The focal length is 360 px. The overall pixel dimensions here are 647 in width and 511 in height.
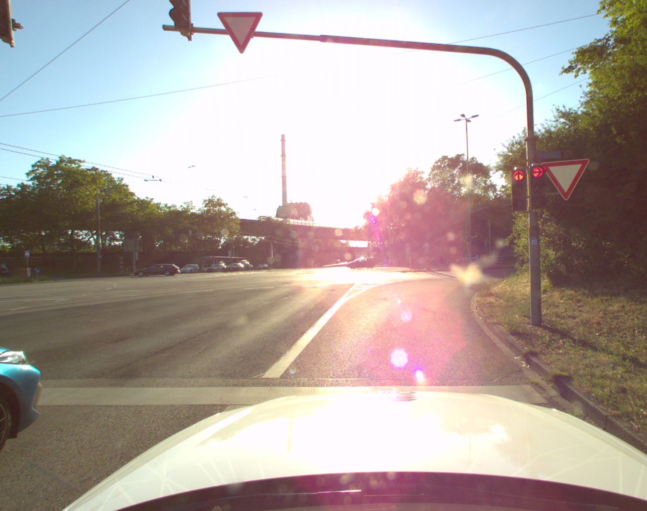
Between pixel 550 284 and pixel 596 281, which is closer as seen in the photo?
pixel 596 281

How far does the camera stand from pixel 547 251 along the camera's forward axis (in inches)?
368

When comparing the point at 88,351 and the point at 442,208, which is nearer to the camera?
the point at 88,351

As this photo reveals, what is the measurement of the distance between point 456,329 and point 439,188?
67677 millimetres

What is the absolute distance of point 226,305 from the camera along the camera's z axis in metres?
12.6

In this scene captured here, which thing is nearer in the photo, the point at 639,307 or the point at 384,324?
the point at 639,307

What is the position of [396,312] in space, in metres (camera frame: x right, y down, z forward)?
(2.05, 1.53, 9.57)

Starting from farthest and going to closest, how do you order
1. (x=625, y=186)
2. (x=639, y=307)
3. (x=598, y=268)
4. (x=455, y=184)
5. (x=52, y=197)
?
(x=455, y=184)
(x=52, y=197)
(x=598, y=268)
(x=625, y=186)
(x=639, y=307)

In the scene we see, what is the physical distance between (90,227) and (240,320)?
204ft

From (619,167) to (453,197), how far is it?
7258cm

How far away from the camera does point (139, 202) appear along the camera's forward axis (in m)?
69.4

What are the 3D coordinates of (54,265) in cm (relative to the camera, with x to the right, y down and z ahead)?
(-4778, 177, 7437)

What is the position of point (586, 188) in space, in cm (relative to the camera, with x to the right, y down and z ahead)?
(630, -158, 764)

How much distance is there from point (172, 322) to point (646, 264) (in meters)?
10.7

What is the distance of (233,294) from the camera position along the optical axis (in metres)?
16.5

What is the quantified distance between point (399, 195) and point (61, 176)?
190 feet

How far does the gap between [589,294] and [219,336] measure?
8.25 meters

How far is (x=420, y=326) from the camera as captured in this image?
749 cm

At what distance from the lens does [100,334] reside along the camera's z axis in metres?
8.35

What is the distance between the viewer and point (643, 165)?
5896mm

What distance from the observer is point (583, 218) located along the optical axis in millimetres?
7914

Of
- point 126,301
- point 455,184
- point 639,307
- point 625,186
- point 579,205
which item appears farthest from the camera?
point 455,184

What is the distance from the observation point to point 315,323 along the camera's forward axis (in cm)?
847
